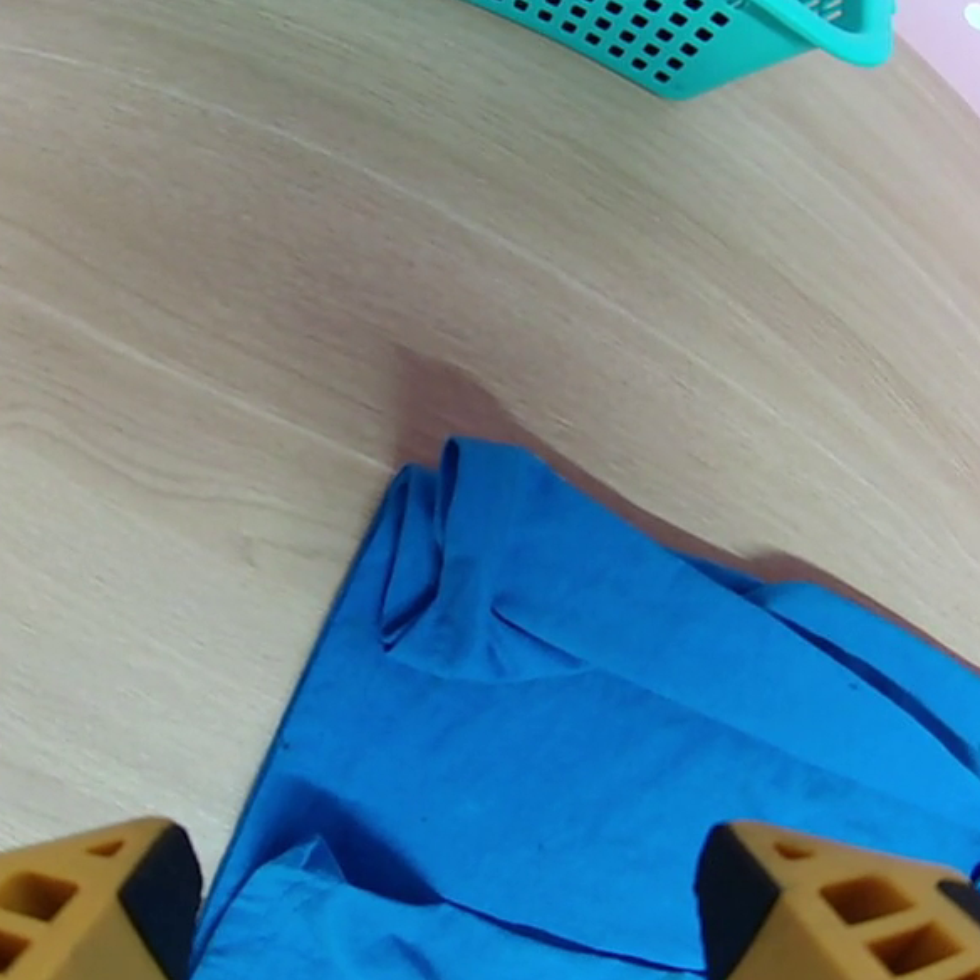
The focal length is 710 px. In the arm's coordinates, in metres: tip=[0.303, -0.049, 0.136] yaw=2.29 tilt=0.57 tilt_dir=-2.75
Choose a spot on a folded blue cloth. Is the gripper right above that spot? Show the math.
Folded blue cloth: at (633, 730)
Where the gripper would land: (359, 697)
Offset right in the picture ≈ 0.095 m
Offset up in the picture ≈ -0.016 m
Picture right, in the arm's axes = (cos(yaw), sin(yaw)) = (cos(2.29), sin(2.29)) = (-0.659, 0.752)
Picture up, in the arm's axes = (-sin(yaw), cos(yaw)) = (-0.752, -0.659)
Move = offset right × picture right + offset up × picture up = 0.095 × (-0.659, 0.752) + (-0.016) × (-0.752, -0.659) = (-0.051, 0.082) m
Goal = tip + move = (0.303, -0.049) + (-0.051, 0.082) = (0.252, 0.033) m
Length of the move = √((-0.051)² + 0.082²) = 0.097 m
Lined up (within 0.02 m)? 0.097 ≥ 0.02, so no
